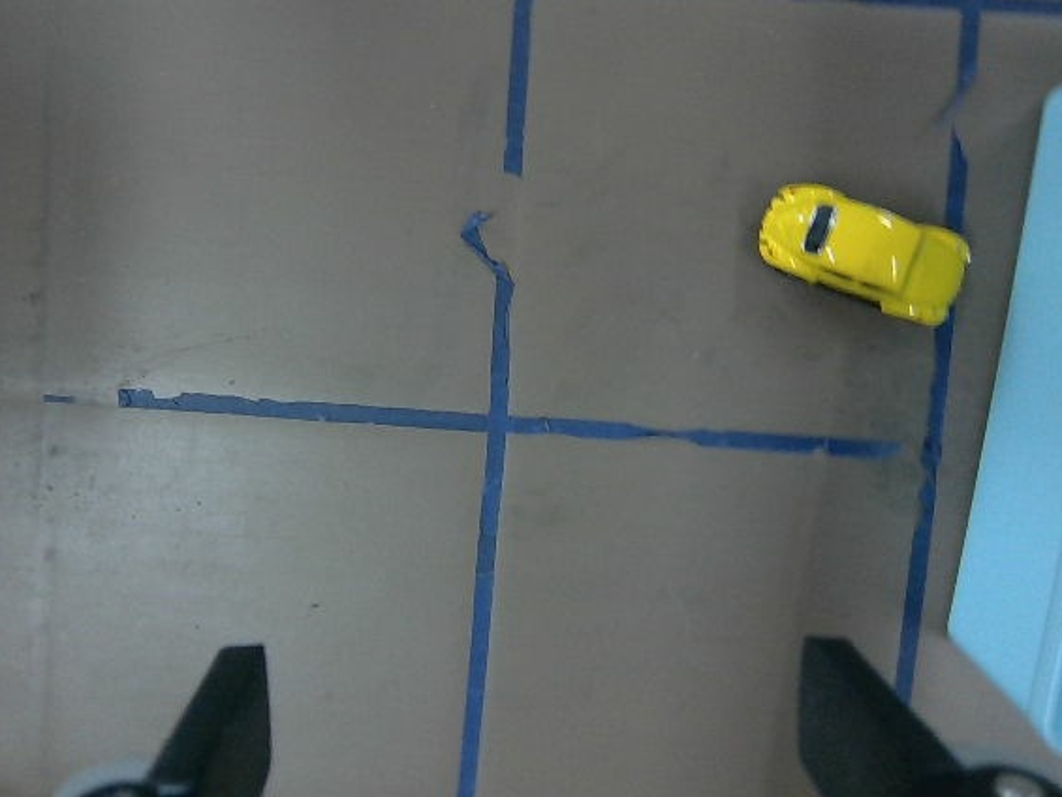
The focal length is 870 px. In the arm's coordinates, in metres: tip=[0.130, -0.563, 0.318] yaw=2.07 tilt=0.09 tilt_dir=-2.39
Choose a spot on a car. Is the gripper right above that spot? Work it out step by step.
Car: at (833, 241)
Where the gripper would land: (501, 445)
Offset right in the image ≈ 0.168 m
Offset up in the image ≈ 0.105 m
Image right, in the arm's axes = (cos(yaw), sin(yaw)) = (cos(2.07), sin(2.07)) = (-0.479, 0.878)
Image up, in the arm's axes = (-sin(yaw), cos(yaw)) = (-0.878, -0.479)
Move = offset right × image right + offset up × image up = 0.168 × (-0.479, 0.878) + 0.105 × (-0.878, -0.479) = (-0.173, 0.097) m
Goal = tip + move = (0.130, -0.563) + (-0.173, 0.097) = (-0.043, -0.466) m
Distance to move = √((-0.173)² + 0.097²) = 0.198 m
Lined up (within 0.02 m)? 0.198 ≥ 0.02, so no
